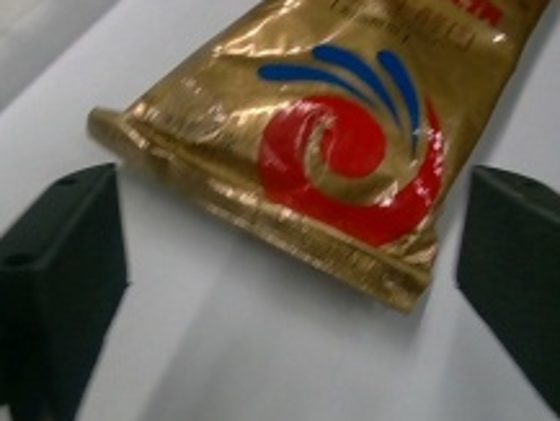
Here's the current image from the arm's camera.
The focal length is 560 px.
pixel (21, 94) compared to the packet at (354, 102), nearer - The packet at (354, 102)
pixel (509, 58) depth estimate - 7.0 inches
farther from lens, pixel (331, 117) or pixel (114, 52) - Pixel (114, 52)
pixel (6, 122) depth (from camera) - 6.8 inches
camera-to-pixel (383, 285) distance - 5.4 inches
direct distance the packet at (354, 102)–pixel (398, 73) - 0.7 inches
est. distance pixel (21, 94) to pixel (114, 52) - 1.4 inches
